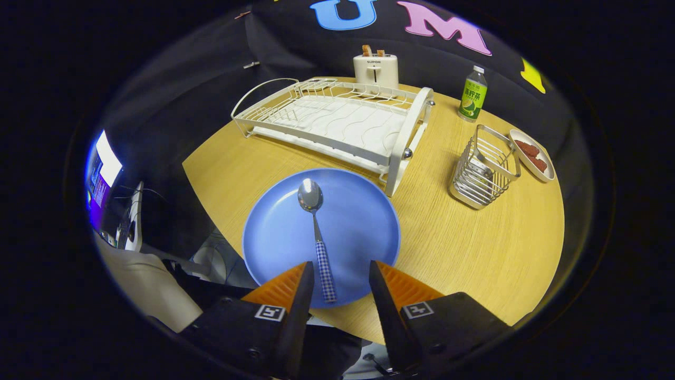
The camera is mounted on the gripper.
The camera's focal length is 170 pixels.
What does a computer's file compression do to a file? It makes the file take up less storage
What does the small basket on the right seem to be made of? Metal wire
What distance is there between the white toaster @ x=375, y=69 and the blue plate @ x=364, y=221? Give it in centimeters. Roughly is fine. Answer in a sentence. They're about 41 centimeters apart.
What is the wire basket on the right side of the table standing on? The wire basket is standing on the wooden-looking tabletop.
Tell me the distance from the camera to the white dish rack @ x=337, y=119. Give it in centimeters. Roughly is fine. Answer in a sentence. The camera is 33 centimeters from the white dish rack @ x=337, y=119.
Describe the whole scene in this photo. A gripper with orange and black jaws reaches toward a light wood-coloured table that holds kitchen items, including a plate with a spoon, a dish rack, a toaster, a bottle and a wire basket. A dark backdrop with colourful letters hangs behind the table, and a lit screen is visible at the left.
